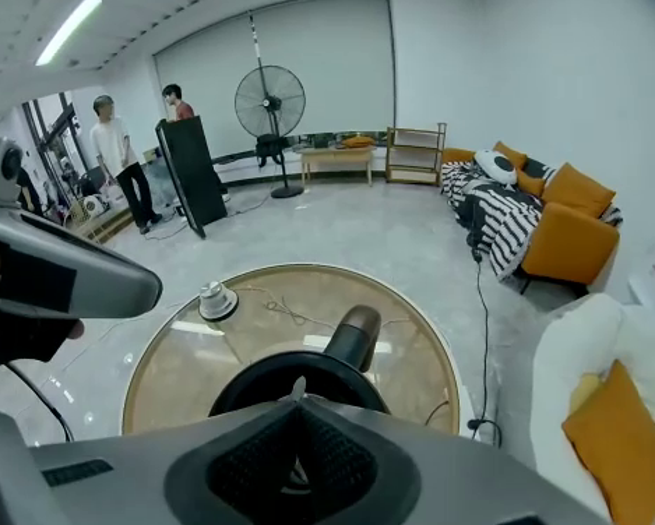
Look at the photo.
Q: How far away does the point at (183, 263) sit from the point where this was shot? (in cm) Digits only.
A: 149.7
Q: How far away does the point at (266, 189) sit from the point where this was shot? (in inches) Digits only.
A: 113.1
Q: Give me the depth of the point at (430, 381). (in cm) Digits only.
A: 30.4
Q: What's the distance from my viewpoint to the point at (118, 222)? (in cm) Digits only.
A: 244.9
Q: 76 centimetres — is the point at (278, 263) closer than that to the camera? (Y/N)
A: N
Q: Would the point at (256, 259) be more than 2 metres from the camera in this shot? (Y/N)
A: N
